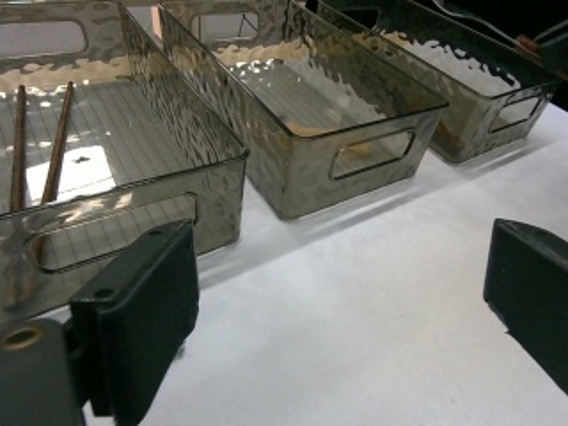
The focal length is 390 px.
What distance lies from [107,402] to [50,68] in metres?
0.397

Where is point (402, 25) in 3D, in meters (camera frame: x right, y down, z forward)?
(0.171, -0.271, 0.542)

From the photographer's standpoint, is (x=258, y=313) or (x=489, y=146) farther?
(x=489, y=146)

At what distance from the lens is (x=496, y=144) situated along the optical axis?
0.400m

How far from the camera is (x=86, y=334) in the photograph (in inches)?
2.56

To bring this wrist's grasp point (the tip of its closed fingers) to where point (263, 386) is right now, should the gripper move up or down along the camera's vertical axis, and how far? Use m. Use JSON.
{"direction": "down", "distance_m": 0.085}

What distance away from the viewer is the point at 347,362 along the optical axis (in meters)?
0.218

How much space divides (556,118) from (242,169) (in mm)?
489

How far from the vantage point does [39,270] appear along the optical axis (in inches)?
7.79

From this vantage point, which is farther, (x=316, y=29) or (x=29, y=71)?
(x=316, y=29)

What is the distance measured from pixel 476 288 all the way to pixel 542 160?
0.774 feet

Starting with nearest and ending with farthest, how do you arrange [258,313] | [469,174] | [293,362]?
[293,362] → [258,313] → [469,174]

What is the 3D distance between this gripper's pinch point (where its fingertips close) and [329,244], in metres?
0.172

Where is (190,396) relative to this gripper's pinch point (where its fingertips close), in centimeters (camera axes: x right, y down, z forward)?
(-6.5, 8.7, 8.6)

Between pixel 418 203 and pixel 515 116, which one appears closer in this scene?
pixel 418 203

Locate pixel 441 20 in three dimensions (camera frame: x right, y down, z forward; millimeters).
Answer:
(208, -255, 491)

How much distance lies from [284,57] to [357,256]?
312 millimetres

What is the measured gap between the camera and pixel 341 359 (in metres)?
0.219

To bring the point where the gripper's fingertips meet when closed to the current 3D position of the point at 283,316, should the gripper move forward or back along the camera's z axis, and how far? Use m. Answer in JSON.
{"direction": "forward", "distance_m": 0.123}

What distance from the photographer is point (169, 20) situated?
0.364m

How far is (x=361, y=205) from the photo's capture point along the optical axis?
317mm

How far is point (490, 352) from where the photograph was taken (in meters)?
0.231

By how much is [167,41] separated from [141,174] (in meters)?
0.160

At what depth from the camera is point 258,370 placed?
210 millimetres

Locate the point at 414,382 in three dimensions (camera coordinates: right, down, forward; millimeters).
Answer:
(74, 96, 213)

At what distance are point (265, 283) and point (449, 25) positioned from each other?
43.5cm

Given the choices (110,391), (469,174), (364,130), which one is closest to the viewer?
(110,391)
